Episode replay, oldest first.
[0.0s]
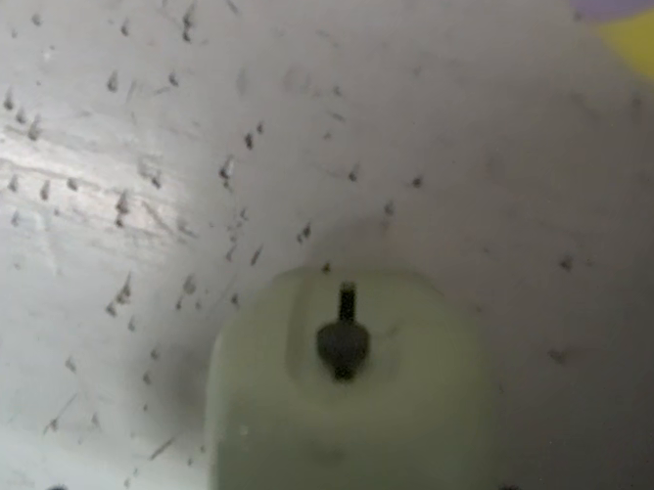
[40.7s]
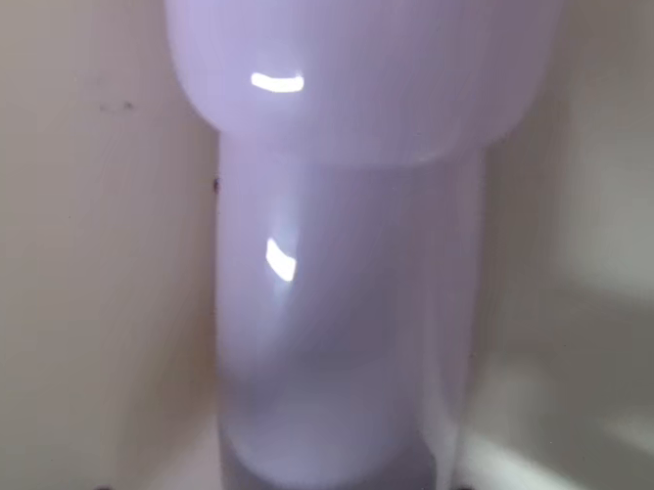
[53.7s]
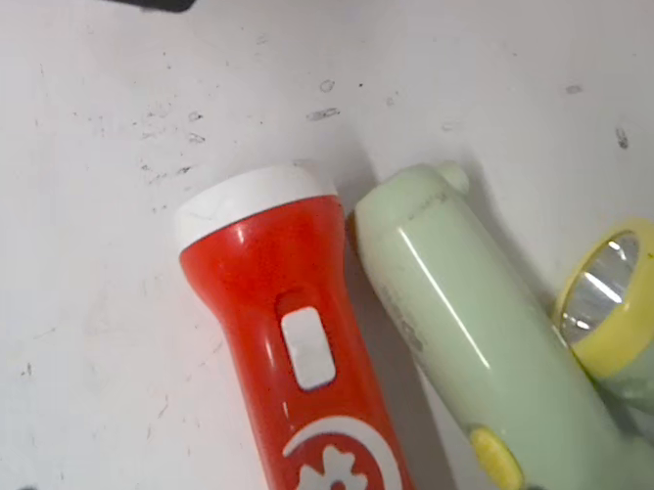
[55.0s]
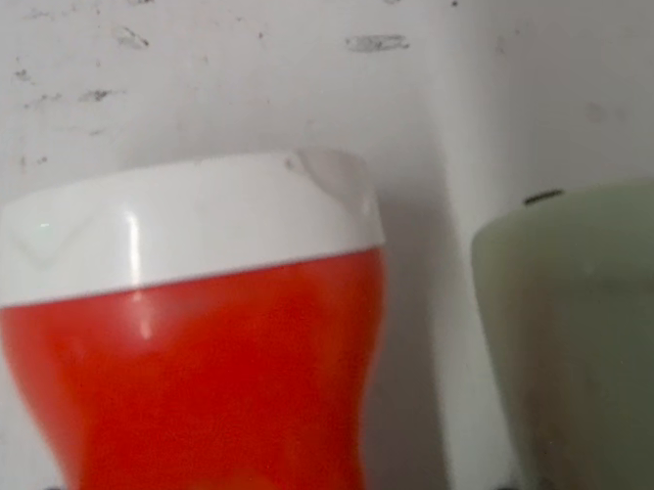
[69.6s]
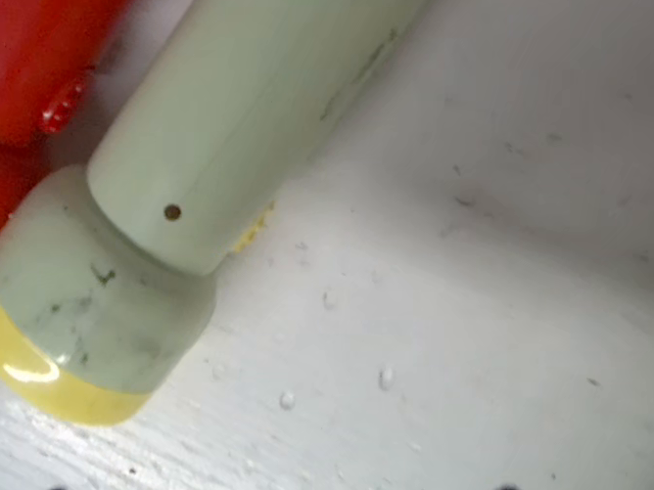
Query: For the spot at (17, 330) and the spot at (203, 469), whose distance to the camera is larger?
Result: Of the spot at (17, 330) and the spot at (203, 469), the one sitting further away is the spot at (203, 469).
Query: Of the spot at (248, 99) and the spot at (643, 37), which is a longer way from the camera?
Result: Between the spot at (248, 99) and the spot at (643, 37), the more distant from the lens is the spot at (643, 37).
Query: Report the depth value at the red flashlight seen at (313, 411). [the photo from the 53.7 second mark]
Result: Relative to the camera, the red flashlight seen at (313, 411) sits at a depth of 17.1 centimeters.
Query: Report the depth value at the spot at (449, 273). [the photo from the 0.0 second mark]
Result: The distance between the lens and the spot at (449, 273) is 10.2 centimeters.
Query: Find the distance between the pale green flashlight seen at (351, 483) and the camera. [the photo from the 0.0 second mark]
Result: The pale green flashlight seen at (351, 483) appears at a camera distance of 7.9 centimeters.
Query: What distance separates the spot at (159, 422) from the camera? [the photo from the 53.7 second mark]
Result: Measured from the camera, the spot at (159, 422) is 19.8 centimeters away.
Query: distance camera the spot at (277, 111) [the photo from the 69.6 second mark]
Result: The z-distance from the camera to the spot at (277, 111) is 12.0 centimeters.
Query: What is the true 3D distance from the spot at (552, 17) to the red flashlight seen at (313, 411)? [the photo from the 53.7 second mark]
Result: A string stretched from the spot at (552, 17) to the red flashlight seen at (313, 411) would measure 17.4 centimeters.
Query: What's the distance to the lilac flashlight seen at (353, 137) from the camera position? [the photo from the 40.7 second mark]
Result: The distance between the lens and the lilac flashlight seen at (353, 137) is 6.7 centimeters.
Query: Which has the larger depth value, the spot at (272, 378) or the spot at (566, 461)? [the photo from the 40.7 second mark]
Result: Of the spot at (272, 378) and the spot at (566, 461), the more remote from the camera is the spot at (566, 461).
